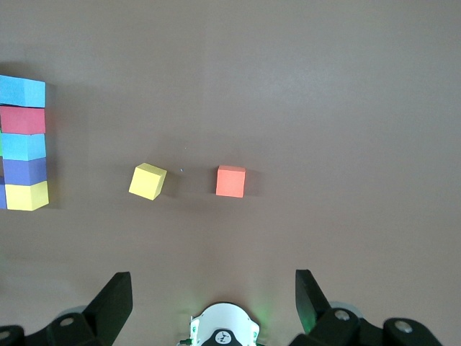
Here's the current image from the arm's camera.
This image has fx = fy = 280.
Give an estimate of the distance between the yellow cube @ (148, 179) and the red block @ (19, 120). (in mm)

Somewhere around 312 mm.

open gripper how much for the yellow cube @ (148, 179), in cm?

My estimate is 6.6 cm.

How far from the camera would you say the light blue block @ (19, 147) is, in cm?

62.6 cm from the camera.

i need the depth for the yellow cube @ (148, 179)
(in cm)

63.1 cm, roughly.

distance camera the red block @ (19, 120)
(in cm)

61.5 cm.

